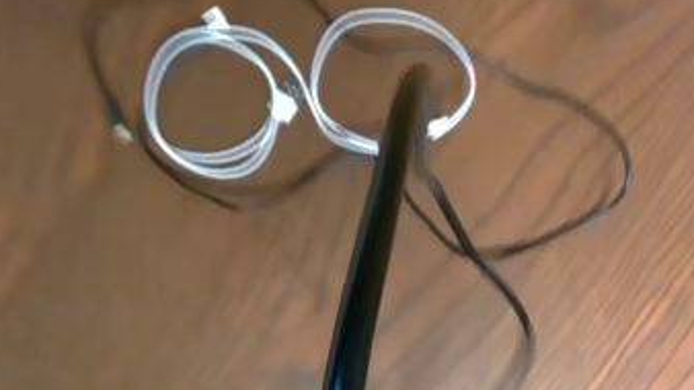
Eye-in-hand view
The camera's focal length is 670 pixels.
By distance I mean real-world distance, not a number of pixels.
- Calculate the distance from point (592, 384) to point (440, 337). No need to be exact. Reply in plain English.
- The Euclidean distance from point (592, 384) to point (440, 337) measures 10 cm.
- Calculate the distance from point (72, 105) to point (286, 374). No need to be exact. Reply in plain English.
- The Euclidean distance from point (72, 105) to point (286, 374) measures 23 cm.
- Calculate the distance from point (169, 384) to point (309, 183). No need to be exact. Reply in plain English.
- The Euclidean distance from point (169, 384) to point (309, 183) measures 16 cm.
